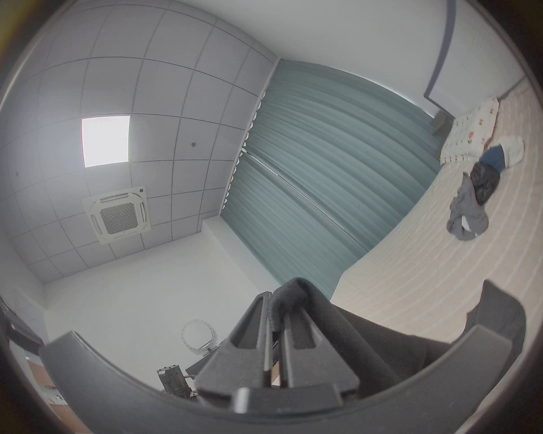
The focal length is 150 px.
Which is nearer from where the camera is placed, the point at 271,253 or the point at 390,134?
the point at 390,134

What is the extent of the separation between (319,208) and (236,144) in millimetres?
1789

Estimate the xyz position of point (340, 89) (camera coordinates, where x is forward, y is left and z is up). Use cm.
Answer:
(131.6, -84.5, 155.4)

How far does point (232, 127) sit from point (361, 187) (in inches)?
81.48

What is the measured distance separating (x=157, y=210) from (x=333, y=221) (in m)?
2.703

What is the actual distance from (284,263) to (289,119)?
229.5 centimetres

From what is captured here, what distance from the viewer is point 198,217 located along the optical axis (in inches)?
115.33

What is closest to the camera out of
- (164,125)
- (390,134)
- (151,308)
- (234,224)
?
(390,134)

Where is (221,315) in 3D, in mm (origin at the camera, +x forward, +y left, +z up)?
(2126, 840, -1663)

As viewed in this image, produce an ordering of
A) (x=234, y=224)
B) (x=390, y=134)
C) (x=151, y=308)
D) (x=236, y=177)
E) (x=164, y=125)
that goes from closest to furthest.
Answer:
1. (x=390, y=134)
2. (x=164, y=125)
3. (x=151, y=308)
4. (x=236, y=177)
5. (x=234, y=224)

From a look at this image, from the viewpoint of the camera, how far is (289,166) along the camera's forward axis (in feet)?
6.644

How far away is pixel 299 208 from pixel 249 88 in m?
1.986

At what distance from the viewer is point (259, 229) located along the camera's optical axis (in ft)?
8.849

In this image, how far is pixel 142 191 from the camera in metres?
1.664

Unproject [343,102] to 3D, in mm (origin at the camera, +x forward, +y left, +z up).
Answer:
(1354, -860, 1377)

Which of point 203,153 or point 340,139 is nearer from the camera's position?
point 340,139

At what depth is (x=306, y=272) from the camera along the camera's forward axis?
2.255 meters

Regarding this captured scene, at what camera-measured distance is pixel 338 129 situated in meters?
1.495

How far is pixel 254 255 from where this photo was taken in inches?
116.62

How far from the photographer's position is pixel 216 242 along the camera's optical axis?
291.0 centimetres

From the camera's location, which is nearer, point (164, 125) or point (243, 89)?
point (164, 125)

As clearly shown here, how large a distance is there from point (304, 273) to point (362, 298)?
157.4 cm

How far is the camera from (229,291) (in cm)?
249.8
